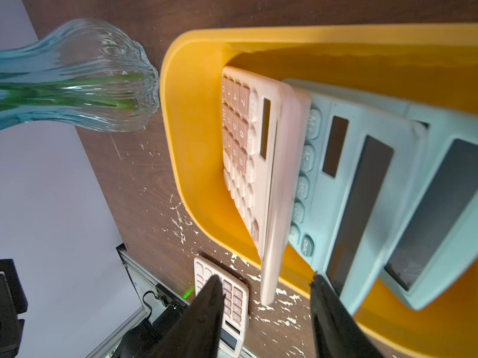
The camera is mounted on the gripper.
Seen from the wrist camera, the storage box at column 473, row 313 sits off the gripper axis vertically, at three centimetres down.
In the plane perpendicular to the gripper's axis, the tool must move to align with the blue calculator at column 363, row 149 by five centimetres right and five centimetres up.
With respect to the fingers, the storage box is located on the right.
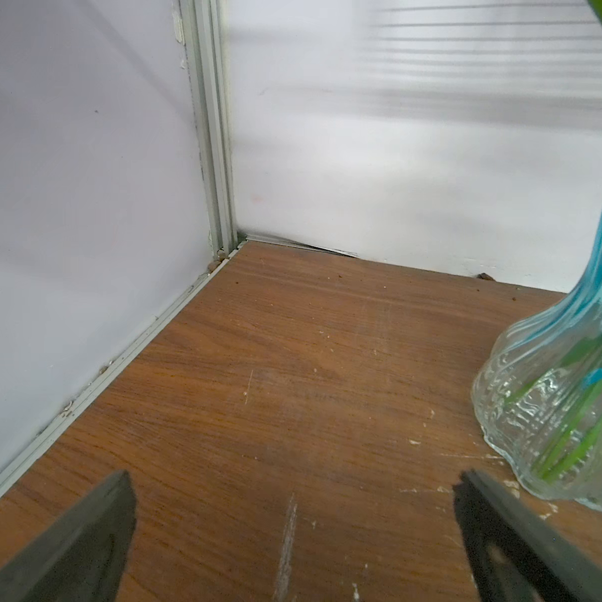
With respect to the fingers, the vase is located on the right.
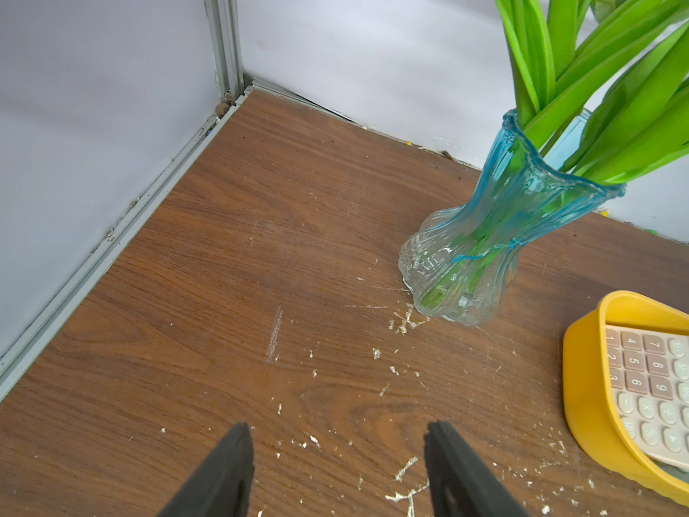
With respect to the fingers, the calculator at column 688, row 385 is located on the right.
